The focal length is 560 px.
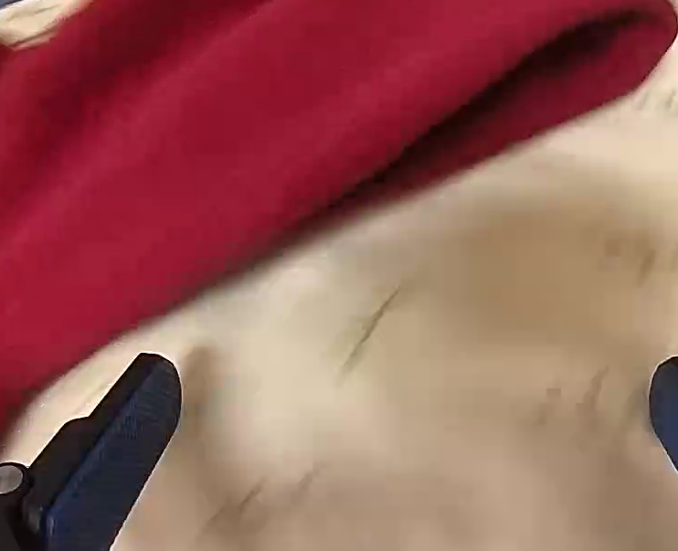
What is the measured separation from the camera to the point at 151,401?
0.343ft

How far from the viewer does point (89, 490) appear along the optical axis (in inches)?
3.12

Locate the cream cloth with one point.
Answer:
[583, 301]

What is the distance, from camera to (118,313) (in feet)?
0.45

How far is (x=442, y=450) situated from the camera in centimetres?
12.2

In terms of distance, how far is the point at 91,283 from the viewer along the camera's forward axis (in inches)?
5.40
